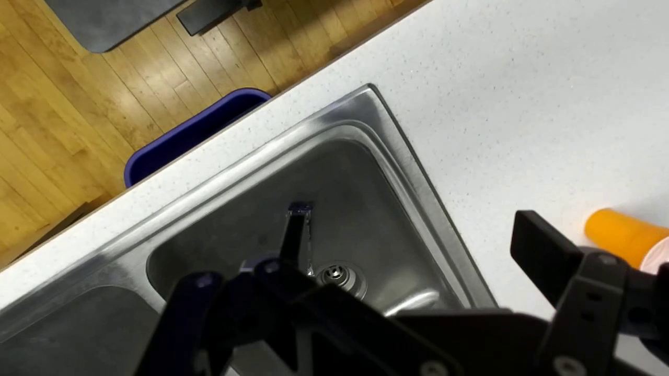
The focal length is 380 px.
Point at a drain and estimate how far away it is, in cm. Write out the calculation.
Location: (340, 273)
Endpoints: (319, 267), (367, 285)
Size in the image = √((367 − 319)² + (285 − 267)²) = 51 px
True size ≈ 10.2 cm
Distance from the camera = focal length × true size ÷ size in the image = 380 × 10.2 ÷ 51 = 76.0 cm
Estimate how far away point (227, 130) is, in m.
0.474
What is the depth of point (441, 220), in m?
0.553
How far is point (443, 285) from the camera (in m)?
0.642
